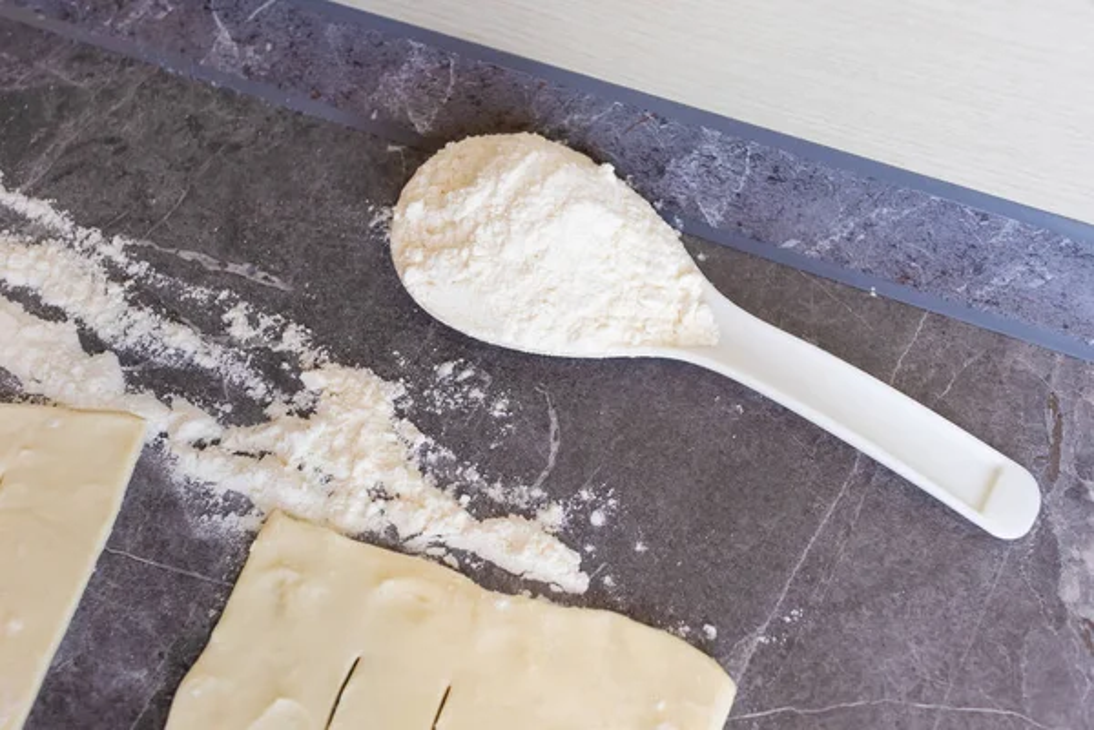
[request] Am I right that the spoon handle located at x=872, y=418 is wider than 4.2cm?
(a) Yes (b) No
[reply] b
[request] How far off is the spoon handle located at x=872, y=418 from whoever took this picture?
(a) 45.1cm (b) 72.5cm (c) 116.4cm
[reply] a
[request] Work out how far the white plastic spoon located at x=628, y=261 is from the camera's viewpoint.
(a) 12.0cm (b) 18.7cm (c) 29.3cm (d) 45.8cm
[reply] d
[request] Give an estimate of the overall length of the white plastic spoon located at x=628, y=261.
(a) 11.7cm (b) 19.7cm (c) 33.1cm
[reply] b
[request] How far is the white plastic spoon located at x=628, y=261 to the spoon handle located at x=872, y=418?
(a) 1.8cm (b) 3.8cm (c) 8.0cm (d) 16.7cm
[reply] c
